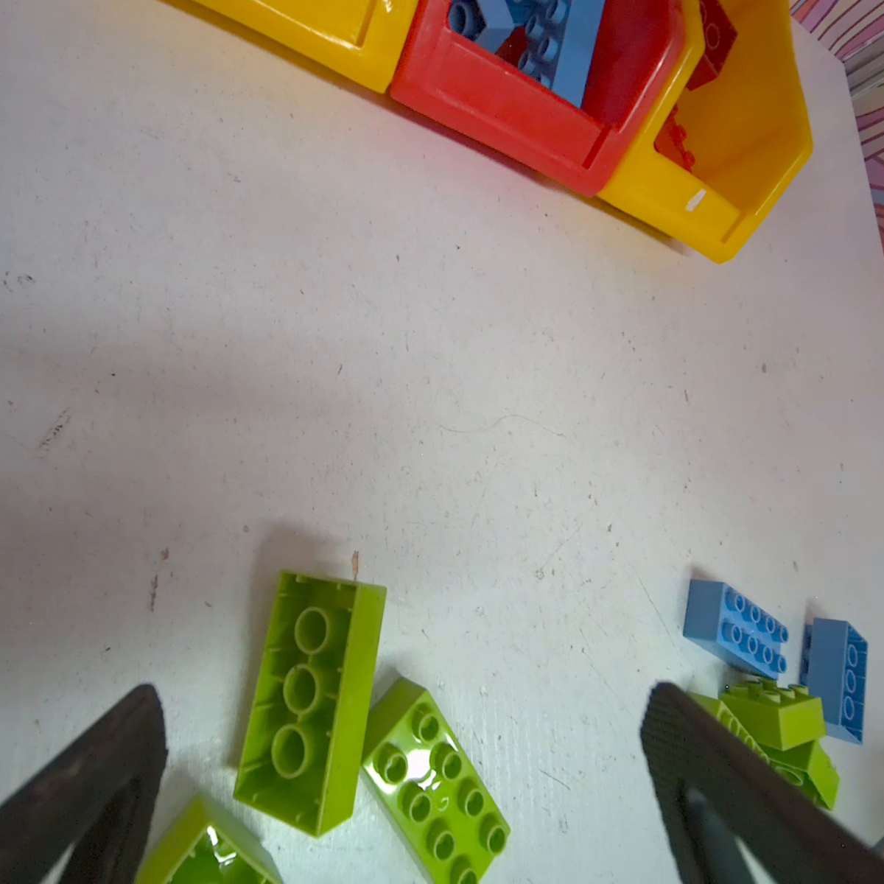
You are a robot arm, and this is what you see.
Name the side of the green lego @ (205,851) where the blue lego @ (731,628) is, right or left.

Right

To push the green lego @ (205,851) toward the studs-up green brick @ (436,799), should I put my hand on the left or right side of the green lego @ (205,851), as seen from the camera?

Left

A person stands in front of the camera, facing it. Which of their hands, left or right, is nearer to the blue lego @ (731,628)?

Left

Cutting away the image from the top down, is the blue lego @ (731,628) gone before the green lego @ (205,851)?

Yes

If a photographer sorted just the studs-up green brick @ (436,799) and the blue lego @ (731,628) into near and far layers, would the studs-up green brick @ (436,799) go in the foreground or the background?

The foreground

